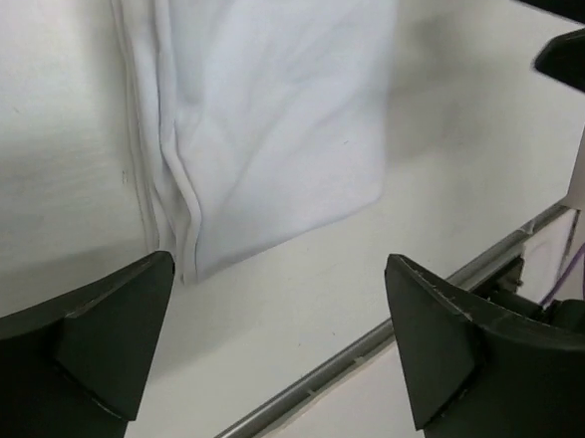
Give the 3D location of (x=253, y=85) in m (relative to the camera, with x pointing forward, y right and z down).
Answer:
(0.205, -0.020, -0.071)

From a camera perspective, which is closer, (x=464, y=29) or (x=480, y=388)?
(x=480, y=388)

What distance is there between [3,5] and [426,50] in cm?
25.3

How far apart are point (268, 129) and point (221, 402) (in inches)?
7.42

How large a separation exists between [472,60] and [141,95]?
280 millimetres

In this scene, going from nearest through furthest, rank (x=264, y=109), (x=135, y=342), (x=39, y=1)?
(x=135, y=342) < (x=39, y=1) < (x=264, y=109)

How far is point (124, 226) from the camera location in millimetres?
187

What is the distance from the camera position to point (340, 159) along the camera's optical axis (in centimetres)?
26.5

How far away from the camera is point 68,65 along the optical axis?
15.1cm

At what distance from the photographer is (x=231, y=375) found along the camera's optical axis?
0.880ft

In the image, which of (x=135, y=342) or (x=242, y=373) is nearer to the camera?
(x=135, y=342)

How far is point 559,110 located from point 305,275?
1.385ft

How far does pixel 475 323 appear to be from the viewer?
3.17 inches

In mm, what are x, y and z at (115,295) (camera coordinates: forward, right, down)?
(103, -47, 20)

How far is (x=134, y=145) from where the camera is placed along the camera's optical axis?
0.581 feet

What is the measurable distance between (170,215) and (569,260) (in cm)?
76.6

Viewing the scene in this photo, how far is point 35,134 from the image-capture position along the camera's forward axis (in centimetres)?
15.2

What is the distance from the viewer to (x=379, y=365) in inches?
15.27

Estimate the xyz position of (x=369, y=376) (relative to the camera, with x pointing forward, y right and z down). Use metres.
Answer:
(0.383, 0.075, 0.155)

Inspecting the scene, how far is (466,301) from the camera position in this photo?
9.5cm

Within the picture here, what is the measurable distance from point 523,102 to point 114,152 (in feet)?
1.365

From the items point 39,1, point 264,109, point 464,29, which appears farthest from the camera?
point 464,29

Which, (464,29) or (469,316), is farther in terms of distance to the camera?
(464,29)
